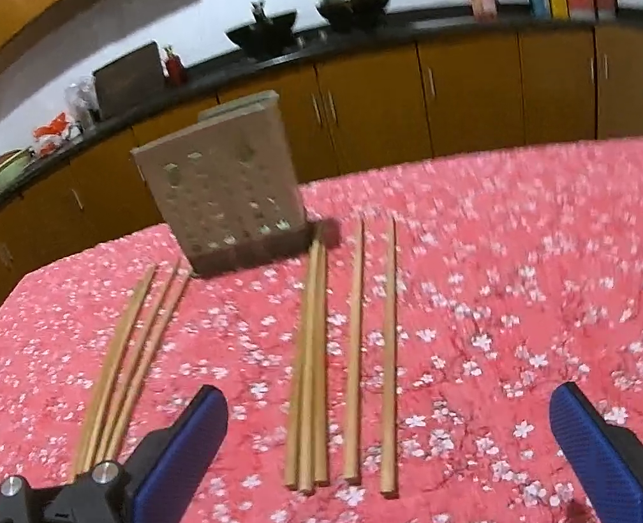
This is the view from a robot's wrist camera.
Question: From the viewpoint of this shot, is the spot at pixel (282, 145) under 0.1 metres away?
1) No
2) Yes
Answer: 1)

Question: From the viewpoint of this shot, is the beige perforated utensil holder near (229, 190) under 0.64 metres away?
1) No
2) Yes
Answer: 2)

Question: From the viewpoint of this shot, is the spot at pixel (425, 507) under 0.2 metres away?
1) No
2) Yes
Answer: 2)

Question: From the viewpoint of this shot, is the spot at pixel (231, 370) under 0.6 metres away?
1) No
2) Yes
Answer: 2)

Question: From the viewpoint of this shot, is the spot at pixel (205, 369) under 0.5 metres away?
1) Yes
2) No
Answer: 1)

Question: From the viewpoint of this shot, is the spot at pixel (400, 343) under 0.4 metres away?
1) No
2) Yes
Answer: 2)

